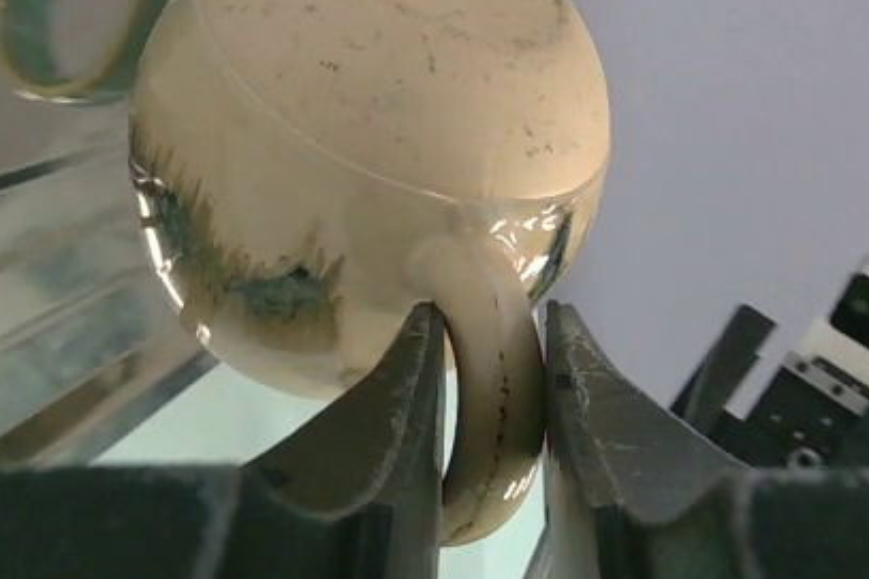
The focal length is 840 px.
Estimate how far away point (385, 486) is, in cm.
7.2
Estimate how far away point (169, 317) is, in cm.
29.3
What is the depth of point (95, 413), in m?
0.257
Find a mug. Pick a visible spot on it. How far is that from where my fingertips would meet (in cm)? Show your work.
Where the fingertips would meet: at (500, 319), depth ≈ 14.9 cm
Mug: at (368, 107), depth ≈ 13.4 cm
Ahead = object depth - fingertip depth = 13.4 - 14.9 = -1.5 cm
Right of the fingertips ≈ -2.1 cm
Down from the fingertips ≈ -3.6 cm
Total distance = √(ahead² + right² + down²) = √((-1.5)² + (-2.1)² + (-3.6)²) = 4.4 cm
